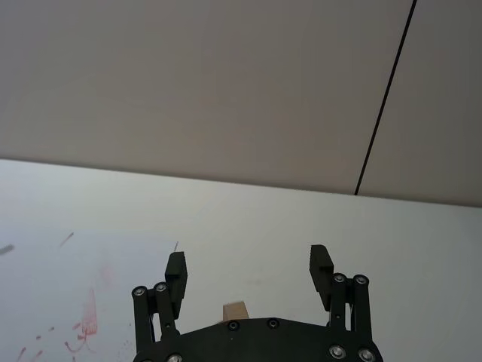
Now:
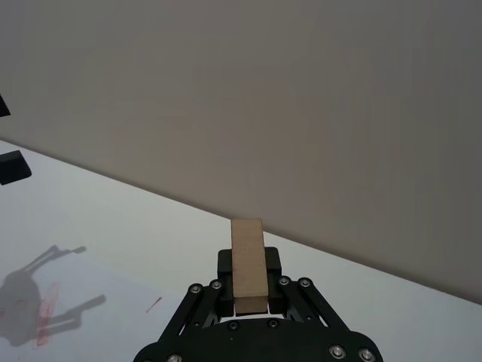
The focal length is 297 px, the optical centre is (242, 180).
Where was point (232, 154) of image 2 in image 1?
[122, 108]
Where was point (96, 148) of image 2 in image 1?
out of view
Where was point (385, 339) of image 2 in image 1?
[267, 222]
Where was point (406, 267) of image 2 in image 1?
[278, 175]
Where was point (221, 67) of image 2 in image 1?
[95, 26]
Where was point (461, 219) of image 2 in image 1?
[301, 124]
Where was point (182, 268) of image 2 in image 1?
[93, 210]
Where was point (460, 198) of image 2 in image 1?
[296, 107]
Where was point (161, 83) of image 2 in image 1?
[40, 48]
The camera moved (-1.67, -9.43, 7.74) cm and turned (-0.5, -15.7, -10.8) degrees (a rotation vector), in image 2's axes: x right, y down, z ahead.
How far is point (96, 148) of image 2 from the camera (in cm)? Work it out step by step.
Match in image 1: out of view, so can't triangulate
Depth: about 46.4 cm
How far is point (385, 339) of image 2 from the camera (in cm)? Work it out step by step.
Match in image 1: (267, 222)
Lens distortion: small
Without the rotation = (267, 222) rotated by (0.5, 15.7, 10.8) degrees = (344, 234)
Disparity in y = 234 - 339 = -105 px
Pixels from centre = 234 - 180 = 54 px
Depth = (focal length * move down - pixels from centre * move ahead) / disparity = (297 * (-9.43) - 54 * 7.74) / (-105) = (-2800.71 - 417.96) / (-105) = -3218.67 / (-105) = 30.7 cm
